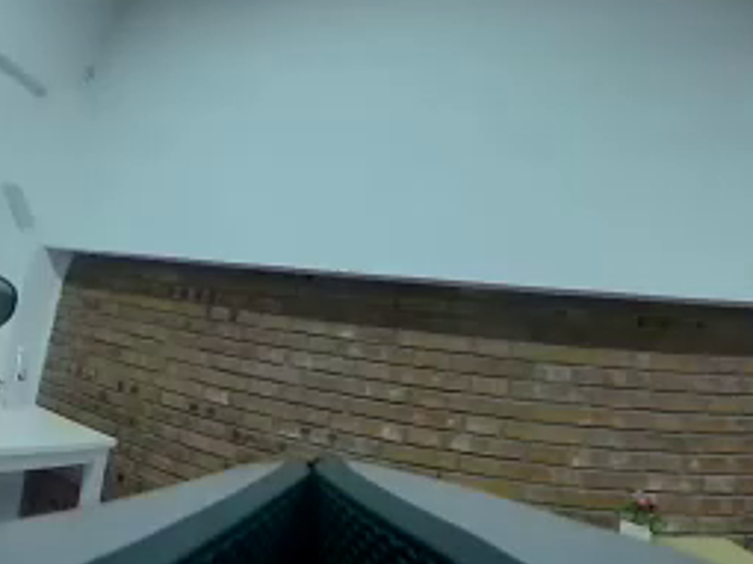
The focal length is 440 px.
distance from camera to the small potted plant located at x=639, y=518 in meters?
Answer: I'd say 0.893 metres.
